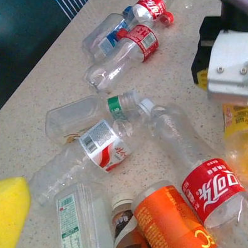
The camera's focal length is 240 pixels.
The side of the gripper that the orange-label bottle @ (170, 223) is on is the right.
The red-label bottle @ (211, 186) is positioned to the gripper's right.
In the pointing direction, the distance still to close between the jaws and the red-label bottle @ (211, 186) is 11.5 centimetres.
